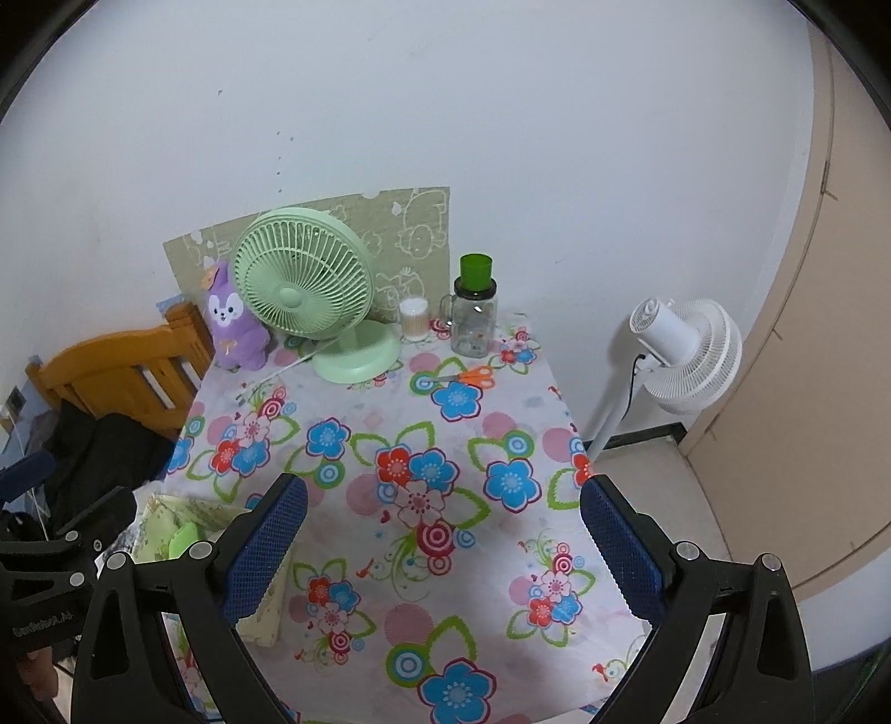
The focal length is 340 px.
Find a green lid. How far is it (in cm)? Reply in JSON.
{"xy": [474, 265], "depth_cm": 51.9}
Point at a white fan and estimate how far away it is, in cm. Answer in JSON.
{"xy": [694, 343], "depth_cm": 61.3}
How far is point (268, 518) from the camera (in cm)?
8.4
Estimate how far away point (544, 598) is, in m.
0.340
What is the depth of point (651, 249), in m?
0.660
